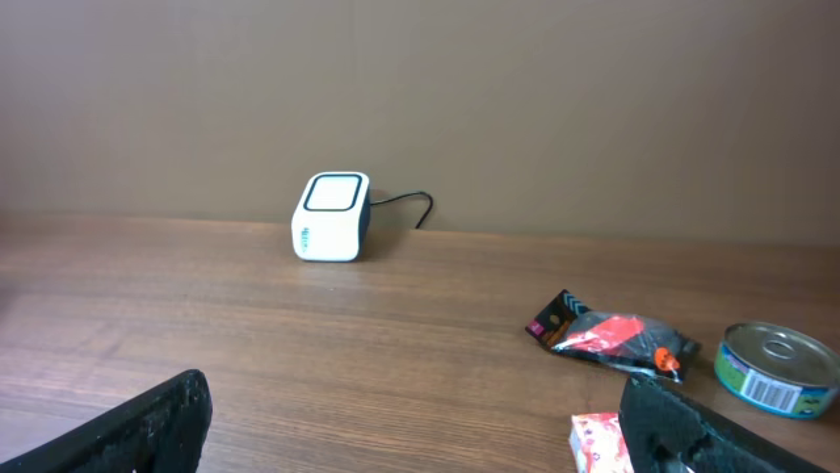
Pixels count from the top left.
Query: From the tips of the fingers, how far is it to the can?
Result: 360 mm.
